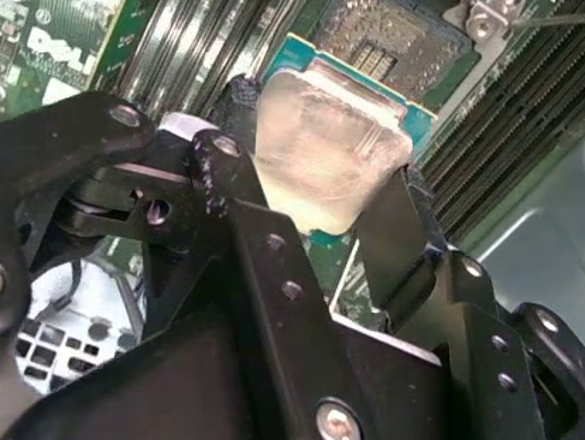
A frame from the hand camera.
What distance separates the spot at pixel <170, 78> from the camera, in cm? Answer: 20.4 centimetres
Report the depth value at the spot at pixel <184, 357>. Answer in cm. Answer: 6.9 centimetres
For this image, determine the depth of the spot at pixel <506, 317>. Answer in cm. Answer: 11.7 centimetres
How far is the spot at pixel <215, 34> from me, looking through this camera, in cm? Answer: 19.5 centimetres
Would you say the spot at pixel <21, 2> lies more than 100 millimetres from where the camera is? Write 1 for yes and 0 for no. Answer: 1
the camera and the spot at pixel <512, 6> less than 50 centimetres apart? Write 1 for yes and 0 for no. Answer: 1
